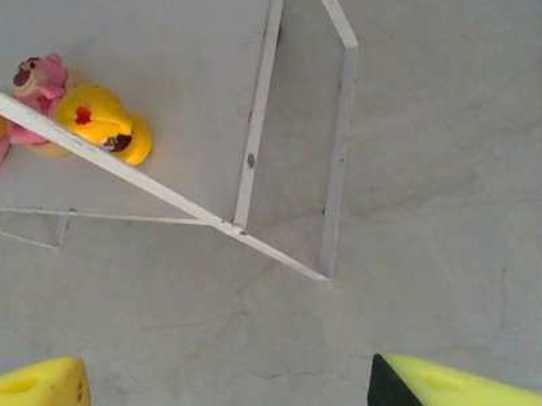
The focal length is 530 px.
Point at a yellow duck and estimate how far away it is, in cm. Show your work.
Pixel: (91, 111)
Edge pixels: (65, 95), (151, 146)
Span in pixels = sqrt((151 - 65)^2 + (146 - 95)^2) = 100 px
Actual span: about 5.3 cm
Depth = focal length * actual span / span in pixels = 530 * 5.3 / 100 = 28.1 cm
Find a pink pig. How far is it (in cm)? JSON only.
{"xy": [41, 76], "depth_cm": 31.7}
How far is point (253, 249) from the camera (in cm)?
43.4
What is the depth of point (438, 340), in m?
0.349
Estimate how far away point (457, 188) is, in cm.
37.5
